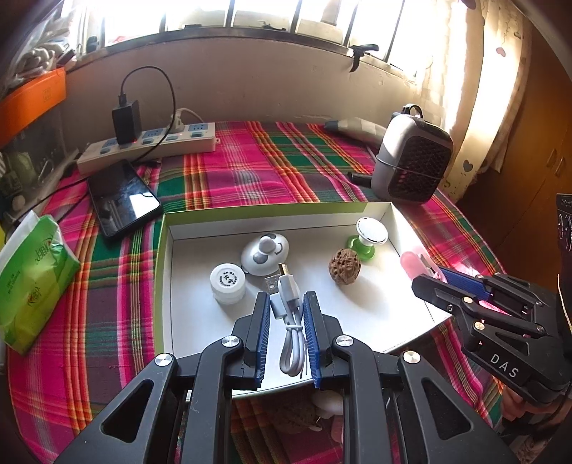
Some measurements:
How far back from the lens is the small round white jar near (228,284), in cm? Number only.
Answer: 15.5
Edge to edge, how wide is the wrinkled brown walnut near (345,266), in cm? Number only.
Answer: 2.8
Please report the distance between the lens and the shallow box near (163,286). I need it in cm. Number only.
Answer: 14.1
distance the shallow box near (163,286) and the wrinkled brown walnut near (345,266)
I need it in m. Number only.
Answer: 0.144
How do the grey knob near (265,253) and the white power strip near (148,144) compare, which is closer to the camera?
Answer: grey knob
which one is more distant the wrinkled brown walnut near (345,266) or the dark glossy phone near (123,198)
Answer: dark glossy phone
